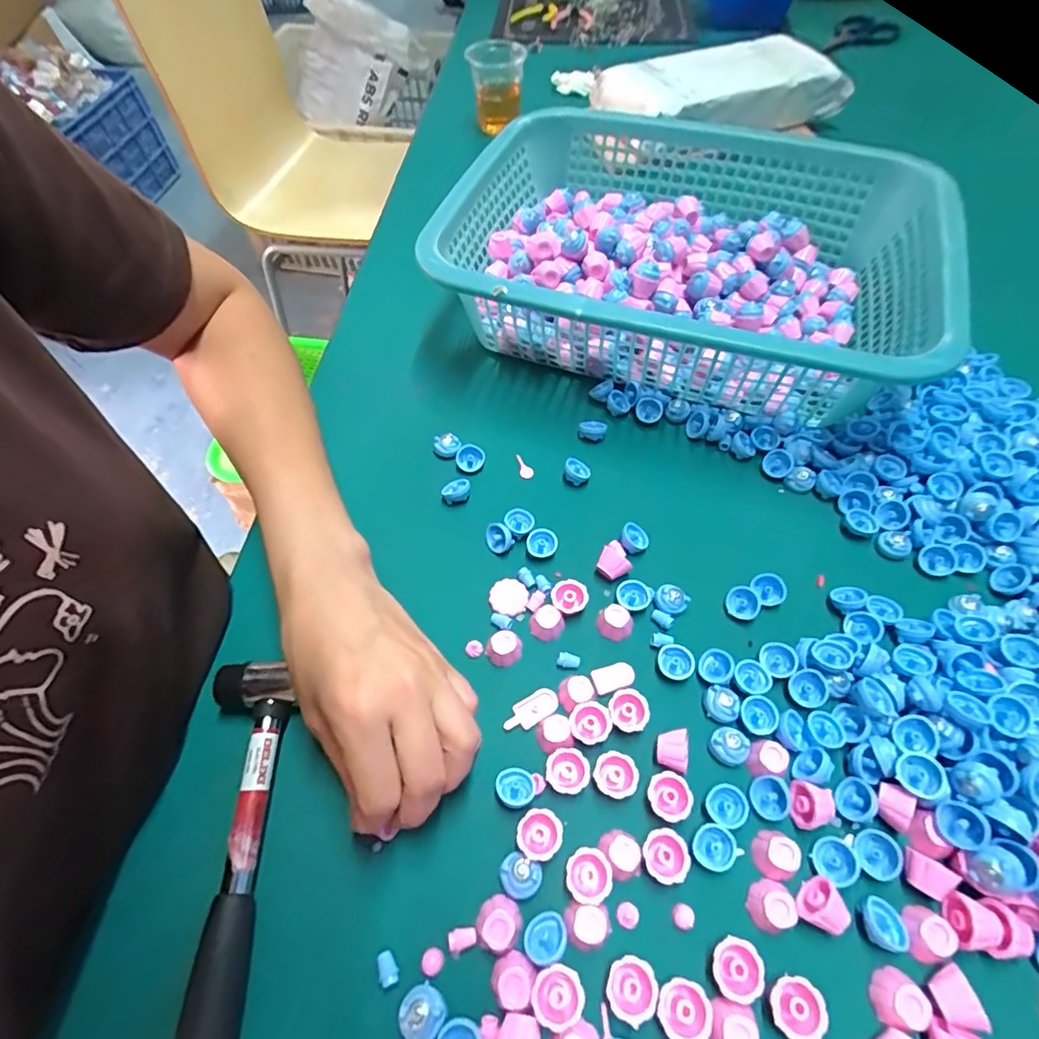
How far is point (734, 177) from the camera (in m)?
0.38
